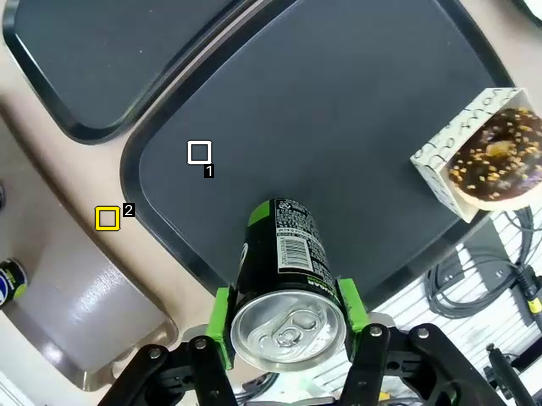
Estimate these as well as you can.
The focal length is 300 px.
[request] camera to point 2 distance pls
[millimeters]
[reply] ~280 mm.
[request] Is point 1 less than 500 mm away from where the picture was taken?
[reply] Yes.
